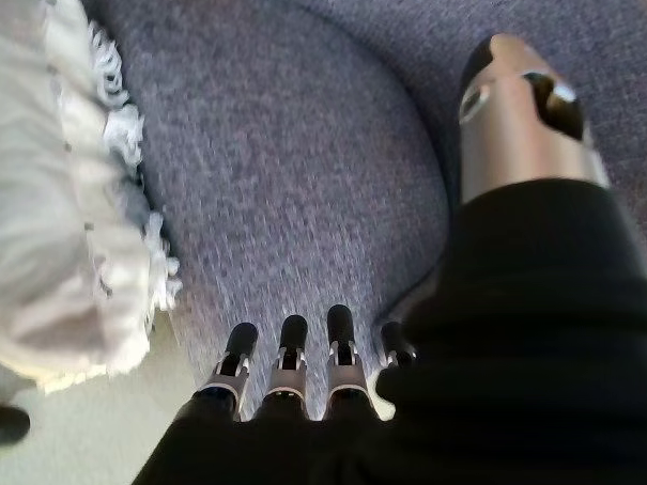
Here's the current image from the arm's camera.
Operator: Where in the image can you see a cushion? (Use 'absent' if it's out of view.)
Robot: x=40, y=198
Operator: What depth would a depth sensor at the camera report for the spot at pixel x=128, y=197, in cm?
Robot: 30.6 centimeters.
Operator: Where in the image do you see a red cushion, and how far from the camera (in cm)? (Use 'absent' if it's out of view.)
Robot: absent
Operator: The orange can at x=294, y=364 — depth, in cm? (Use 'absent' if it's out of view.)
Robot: absent
